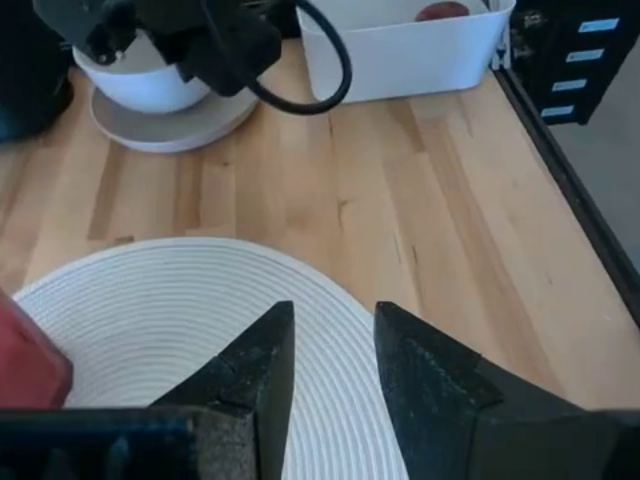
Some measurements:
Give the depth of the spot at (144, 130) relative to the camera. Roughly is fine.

Looks like 44cm.

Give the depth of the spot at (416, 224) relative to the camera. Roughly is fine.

Looks like 36cm.

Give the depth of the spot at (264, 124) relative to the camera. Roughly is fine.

Looks like 44cm.

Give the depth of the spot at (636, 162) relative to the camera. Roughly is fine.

Looks like 147cm.

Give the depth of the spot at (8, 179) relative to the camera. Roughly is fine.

Looks like 41cm.

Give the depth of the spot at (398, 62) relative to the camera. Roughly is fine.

Looks like 42cm.

